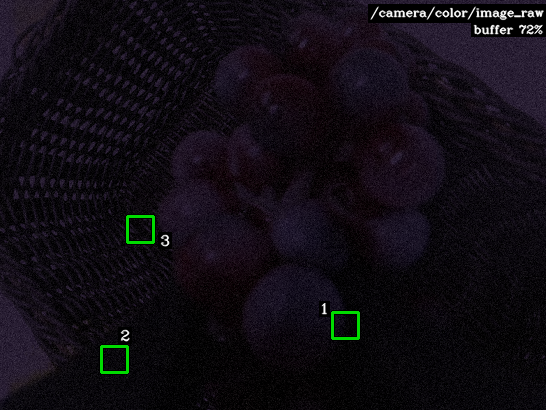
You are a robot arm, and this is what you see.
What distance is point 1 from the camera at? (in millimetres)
79 mm.

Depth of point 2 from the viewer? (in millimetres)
68 mm.

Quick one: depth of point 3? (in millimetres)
286 mm.

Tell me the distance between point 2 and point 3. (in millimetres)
228 mm.

